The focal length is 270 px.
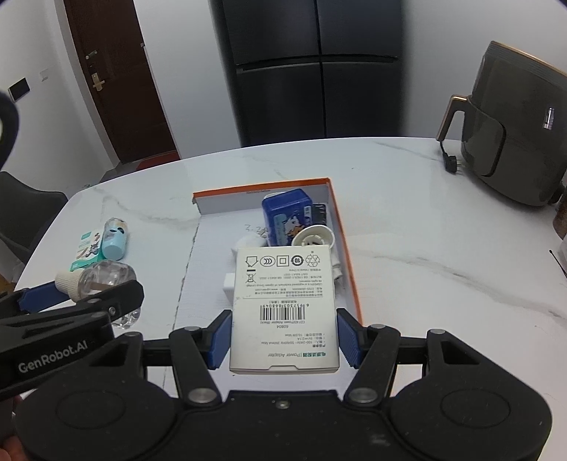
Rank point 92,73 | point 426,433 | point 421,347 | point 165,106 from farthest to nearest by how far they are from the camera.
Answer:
point 92,73 > point 165,106 > point 421,347 > point 426,433

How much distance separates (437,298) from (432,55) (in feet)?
3.637

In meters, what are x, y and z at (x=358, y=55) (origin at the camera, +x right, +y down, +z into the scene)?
(0.357, -0.856, 1.107)

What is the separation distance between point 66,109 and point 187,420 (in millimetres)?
2604

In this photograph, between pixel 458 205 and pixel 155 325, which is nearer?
pixel 155 325

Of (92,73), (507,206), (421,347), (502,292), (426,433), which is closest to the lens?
(426,433)

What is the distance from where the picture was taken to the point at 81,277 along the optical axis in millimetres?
150

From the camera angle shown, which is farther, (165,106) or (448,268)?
(165,106)

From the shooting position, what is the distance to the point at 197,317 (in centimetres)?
33.0

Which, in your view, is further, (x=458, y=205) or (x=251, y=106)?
(x=251, y=106)

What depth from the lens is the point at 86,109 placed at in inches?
69.96

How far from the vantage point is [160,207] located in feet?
1.703

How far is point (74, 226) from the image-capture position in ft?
1.759

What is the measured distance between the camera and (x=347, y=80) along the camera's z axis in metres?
1.182

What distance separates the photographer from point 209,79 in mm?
1145

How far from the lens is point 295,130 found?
1.386 meters

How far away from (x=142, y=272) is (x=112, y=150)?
2459mm

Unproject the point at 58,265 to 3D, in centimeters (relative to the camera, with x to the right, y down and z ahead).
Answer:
(-48.6, 6.6, 44.3)

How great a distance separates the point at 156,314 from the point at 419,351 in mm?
349

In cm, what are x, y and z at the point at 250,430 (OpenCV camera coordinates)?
(-0.7, 3.9, 4.3)

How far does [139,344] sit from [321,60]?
1.371 meters

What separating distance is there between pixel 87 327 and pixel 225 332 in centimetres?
6.1

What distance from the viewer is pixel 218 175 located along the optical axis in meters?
0.571
